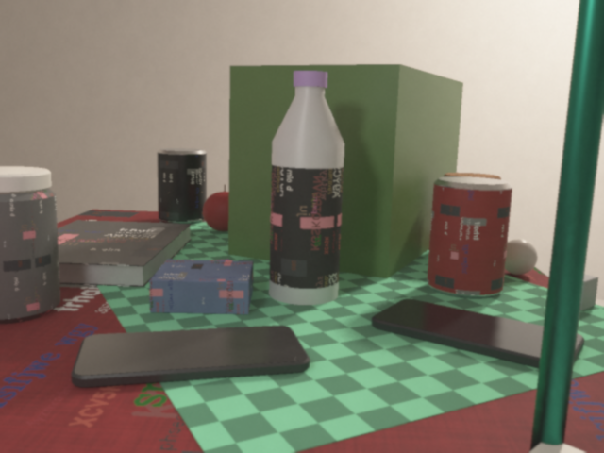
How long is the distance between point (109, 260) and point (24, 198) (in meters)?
0.145

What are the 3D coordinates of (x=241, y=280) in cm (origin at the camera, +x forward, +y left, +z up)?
(50.3, 5.1, -4.6)

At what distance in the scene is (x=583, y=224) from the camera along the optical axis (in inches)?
11.01

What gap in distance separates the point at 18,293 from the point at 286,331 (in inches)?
8.29

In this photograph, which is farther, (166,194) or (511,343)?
(166,194)

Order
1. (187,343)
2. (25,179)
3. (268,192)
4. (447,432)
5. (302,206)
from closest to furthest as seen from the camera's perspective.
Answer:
1. (447,432)
2. (187,343)
3. (25,179)
4. (302,206)
5. (268,192)

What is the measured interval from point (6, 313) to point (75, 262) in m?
0.118

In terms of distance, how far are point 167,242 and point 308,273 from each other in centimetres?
21.7

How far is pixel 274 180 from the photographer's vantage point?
535mm

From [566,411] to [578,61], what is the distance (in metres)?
0.170

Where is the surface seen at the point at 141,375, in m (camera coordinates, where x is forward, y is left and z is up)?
(0.369, 0.099, -0.092)

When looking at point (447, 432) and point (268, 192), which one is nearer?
point (447, 432)

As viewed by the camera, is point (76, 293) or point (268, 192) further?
point (268, 192)

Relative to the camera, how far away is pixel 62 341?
43.9 cm

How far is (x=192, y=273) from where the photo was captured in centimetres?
52.2

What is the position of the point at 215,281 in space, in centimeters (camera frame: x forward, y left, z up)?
(50.0, 7.2, -4.6)

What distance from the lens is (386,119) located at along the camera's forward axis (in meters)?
0.607

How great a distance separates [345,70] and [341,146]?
128 mm

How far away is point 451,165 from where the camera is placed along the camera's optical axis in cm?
84.6

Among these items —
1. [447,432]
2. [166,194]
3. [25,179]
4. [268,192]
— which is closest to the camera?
[447,432]

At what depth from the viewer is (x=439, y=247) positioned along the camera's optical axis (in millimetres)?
576

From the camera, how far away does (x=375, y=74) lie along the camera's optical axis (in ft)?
1.984

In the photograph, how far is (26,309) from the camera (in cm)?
47.0
